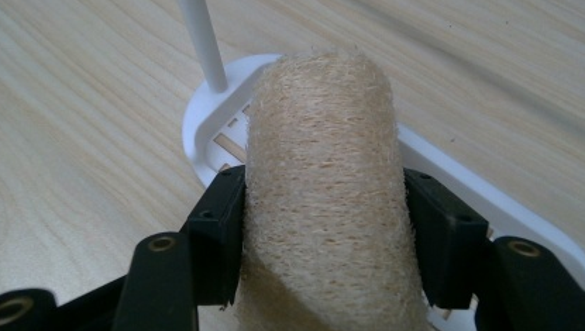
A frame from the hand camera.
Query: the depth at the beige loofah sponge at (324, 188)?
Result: 6.5 cm
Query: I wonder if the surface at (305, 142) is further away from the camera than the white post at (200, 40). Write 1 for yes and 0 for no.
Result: 0
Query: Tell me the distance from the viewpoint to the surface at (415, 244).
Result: 7.7 cm
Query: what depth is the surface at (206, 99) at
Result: 12.2 cm
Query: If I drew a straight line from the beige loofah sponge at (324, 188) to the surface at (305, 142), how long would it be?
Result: 1.1 cm
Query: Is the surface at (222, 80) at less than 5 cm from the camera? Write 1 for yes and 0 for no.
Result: 0
